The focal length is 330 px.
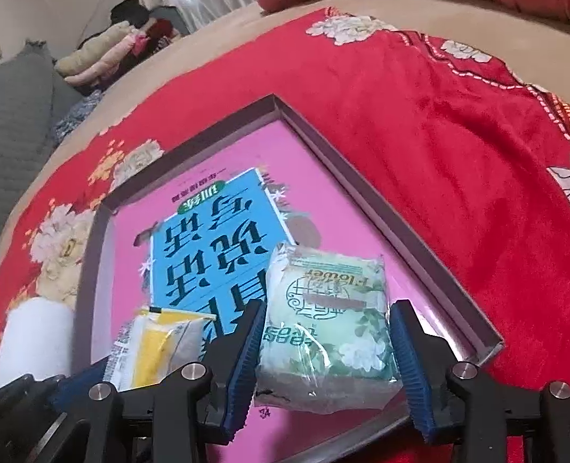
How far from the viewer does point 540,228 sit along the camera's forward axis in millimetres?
136

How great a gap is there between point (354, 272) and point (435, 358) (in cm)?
6.0

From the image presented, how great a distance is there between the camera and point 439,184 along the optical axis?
0.597 feet

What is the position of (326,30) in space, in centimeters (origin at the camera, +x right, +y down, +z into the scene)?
(6.4, -35.9, 50.5)

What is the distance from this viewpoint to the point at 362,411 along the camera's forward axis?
0.408 ft

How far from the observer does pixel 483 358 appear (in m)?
0.095

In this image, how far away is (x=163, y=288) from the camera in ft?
0.760

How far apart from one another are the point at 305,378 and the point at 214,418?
0.041 meters

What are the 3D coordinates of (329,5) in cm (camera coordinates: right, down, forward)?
(9.6, -59.3, 70.9)

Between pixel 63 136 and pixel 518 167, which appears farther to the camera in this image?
pixel 63 136

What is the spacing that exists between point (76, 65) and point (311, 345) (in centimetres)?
211.0

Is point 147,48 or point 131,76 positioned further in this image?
point 147,48

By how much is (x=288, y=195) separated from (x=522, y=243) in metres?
0.162

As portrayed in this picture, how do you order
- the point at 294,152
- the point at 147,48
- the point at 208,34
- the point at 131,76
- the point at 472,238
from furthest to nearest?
the point at 147,48, the point at 131,76, the point at 208,34, the point at 294,152, the point at 472,238

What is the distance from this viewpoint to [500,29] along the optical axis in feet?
1.013

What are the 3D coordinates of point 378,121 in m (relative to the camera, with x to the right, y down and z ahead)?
(0.073, -0.088, 0.245)

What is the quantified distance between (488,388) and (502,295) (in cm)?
8.5

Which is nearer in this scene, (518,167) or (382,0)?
(518,167)

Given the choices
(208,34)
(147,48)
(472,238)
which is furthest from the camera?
(147,48)

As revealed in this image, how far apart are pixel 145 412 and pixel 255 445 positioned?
0.088 metres

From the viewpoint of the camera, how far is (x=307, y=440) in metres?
0.126

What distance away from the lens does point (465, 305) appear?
4.46 inches

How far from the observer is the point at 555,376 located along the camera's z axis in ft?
0.305
